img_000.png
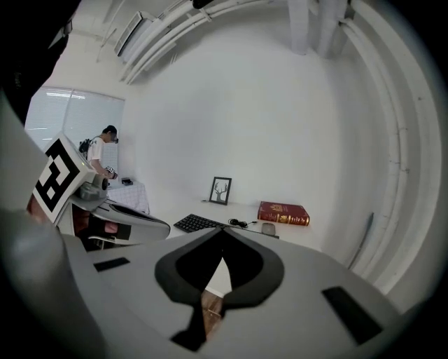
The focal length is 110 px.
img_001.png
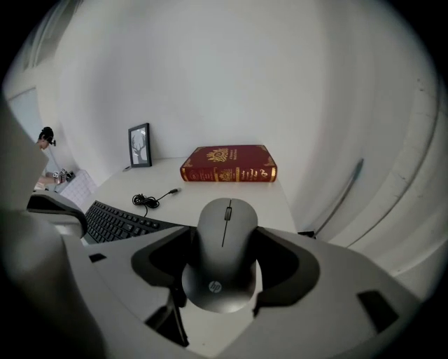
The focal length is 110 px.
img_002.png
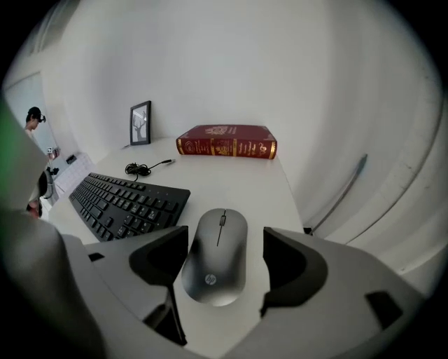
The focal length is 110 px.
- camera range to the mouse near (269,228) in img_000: 0.426 metres
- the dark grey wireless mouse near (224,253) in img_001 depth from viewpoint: 0.070 metres
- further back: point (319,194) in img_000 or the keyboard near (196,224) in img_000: point (319,194) in img_000
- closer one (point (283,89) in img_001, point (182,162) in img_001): point (283,89) in img_001
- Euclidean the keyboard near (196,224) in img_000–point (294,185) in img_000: 0.611 metres
